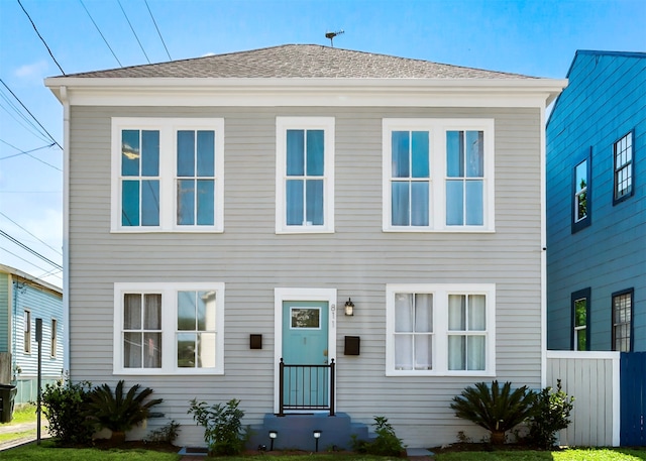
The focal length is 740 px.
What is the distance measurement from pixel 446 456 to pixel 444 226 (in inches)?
143

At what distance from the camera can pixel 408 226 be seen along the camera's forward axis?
12125 millimetres

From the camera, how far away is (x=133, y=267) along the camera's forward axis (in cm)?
1200

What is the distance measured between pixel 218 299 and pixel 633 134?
25.8 feet

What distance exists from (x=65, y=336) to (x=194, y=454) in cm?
288

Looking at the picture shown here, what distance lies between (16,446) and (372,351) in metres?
5.88

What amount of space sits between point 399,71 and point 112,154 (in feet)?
16.5

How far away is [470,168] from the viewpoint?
40.2ft

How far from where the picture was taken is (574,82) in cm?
1650

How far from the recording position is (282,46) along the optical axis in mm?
14945

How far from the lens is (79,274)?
1198 cm

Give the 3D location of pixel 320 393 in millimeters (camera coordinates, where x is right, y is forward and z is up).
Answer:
(-41, 11867, -2636)

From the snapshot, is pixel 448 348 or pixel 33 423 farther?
pixel 33 423

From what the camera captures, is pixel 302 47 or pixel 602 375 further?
pixel 302 47

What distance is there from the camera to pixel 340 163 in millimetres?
12102

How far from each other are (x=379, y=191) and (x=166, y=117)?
3710 mm

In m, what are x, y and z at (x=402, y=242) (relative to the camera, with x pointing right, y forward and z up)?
(1.30, 12.05, -0.20)

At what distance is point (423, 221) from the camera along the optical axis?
12180 mm

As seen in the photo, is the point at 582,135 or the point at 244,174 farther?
the point at 582,135

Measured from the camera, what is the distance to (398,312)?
1208 centimetres

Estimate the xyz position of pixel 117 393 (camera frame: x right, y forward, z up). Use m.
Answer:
(-3.23, 11.57, -2.57)
